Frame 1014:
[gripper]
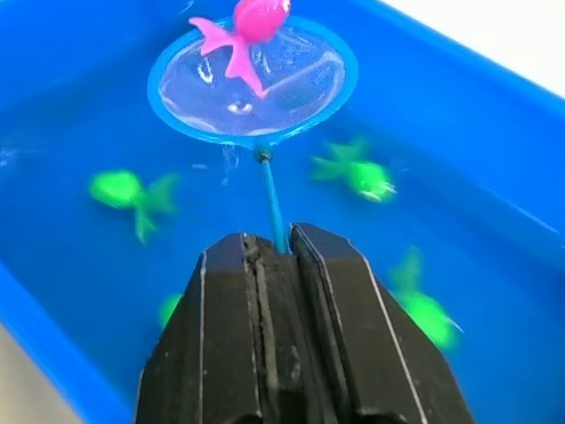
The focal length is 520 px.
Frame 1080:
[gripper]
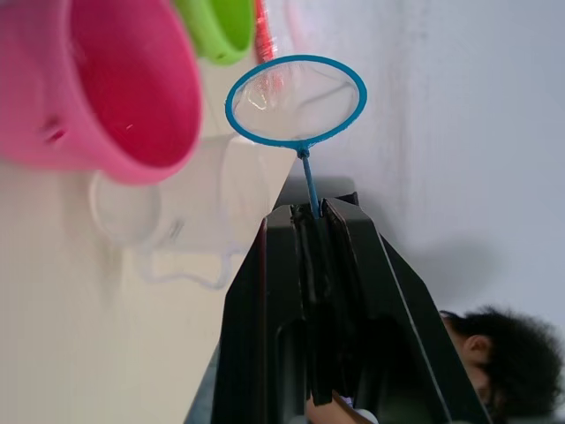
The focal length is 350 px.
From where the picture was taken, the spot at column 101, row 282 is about 25 centimeters away.
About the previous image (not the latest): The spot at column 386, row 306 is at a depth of 7 centimeters.
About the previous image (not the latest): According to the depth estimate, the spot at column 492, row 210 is 24 centimeters from the camera.
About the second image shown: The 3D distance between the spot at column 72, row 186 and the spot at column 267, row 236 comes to 21 centimeters.
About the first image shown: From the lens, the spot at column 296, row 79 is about 18 centimeters away.
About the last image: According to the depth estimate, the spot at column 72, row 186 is 23 centimeters from the camera.
